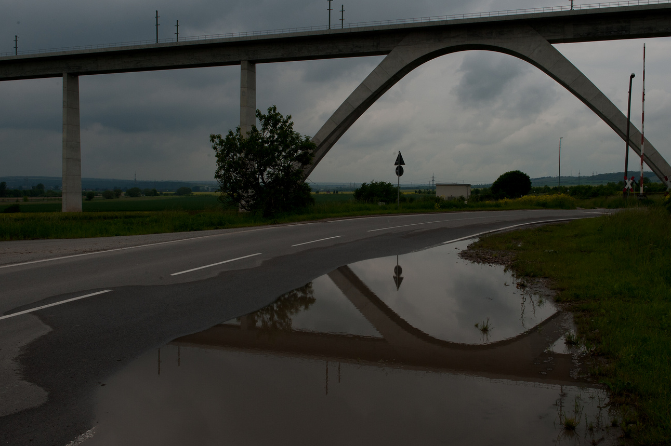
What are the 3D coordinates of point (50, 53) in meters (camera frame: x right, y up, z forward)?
(-21.57, 12.82, 38.50)

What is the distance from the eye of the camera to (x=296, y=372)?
4799 mm

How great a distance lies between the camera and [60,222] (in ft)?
67.6

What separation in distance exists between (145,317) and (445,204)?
107 ft

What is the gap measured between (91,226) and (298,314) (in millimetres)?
15276

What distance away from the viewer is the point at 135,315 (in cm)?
671

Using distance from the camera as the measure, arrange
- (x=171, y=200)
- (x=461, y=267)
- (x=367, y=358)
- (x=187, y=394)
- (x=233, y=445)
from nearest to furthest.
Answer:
(x=233, y=445) < (x=187, y=394) < (x=367, y=358) < (x=461, y=267) < (x=171, y=200)

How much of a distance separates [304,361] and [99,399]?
74.0 inches

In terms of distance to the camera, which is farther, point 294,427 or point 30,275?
point 30,275

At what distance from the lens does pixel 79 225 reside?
19.6 meters

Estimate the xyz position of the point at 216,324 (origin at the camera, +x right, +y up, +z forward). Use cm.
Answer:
(-151, -130, 643)

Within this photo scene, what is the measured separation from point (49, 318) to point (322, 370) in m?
3.93

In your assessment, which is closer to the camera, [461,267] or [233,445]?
[233,445]

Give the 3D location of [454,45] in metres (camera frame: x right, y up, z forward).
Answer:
(8.07, 12.09, 33.84)

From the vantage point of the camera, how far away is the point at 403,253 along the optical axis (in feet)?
42.9

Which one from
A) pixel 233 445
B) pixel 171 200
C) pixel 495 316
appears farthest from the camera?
pixel 171 200

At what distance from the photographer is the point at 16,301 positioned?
739 cm

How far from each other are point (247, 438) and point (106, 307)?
14.3 feet

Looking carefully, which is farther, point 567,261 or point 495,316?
point 567,261

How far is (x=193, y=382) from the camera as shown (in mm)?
4539

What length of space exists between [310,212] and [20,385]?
75.3 feet

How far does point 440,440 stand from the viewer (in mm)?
3564

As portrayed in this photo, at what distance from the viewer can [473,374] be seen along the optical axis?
4.82 m
